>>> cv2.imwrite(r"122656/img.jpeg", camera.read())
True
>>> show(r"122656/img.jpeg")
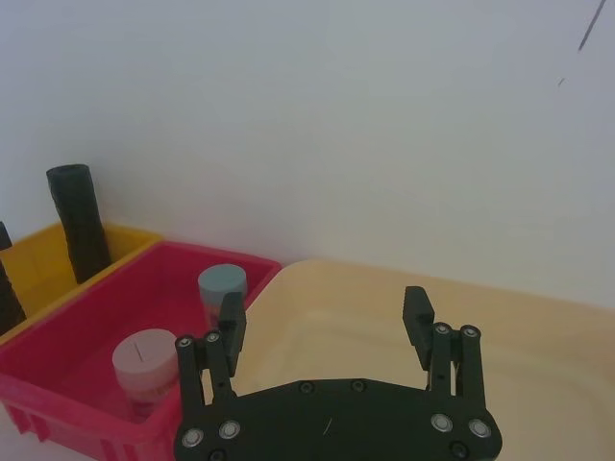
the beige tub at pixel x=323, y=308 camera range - 451 mm
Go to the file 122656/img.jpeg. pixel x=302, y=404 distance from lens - 109 mm
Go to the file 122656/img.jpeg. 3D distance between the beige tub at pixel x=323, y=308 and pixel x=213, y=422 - 350 mm
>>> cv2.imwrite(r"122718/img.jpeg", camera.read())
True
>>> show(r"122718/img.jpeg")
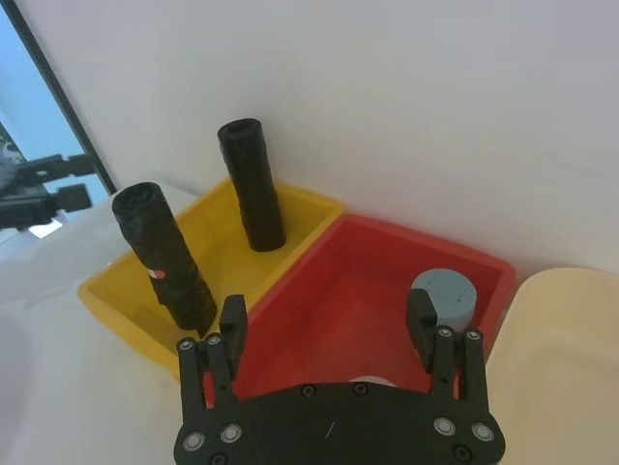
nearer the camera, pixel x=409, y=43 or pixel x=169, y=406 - Pixel x=409, y=43
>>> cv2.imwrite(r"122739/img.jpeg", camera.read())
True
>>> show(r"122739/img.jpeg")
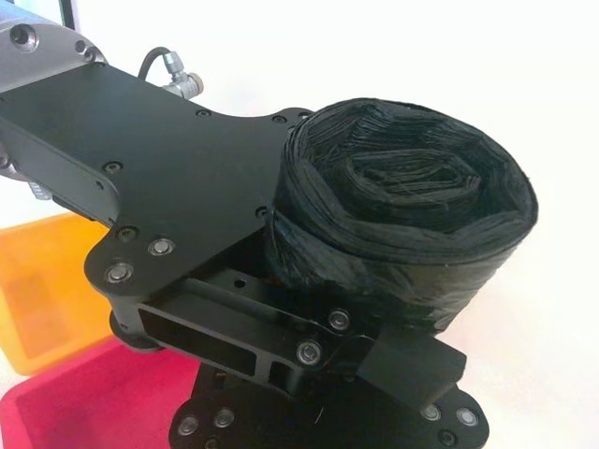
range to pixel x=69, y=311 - 391 mm
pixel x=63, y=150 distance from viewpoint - 100 mm
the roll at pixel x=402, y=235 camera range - 80 mm
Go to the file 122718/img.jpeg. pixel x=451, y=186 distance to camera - 342 mm
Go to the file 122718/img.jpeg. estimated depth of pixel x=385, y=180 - 385 mm
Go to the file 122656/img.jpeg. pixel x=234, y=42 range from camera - 374 mm
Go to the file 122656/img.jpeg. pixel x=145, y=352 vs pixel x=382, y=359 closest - Pixel x=145, y=352
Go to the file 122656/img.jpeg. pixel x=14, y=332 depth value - 332 mm
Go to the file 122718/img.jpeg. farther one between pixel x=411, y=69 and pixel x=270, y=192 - Pixel x=270, y=192
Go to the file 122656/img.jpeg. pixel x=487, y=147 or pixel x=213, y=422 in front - Pixel x=213, y=422
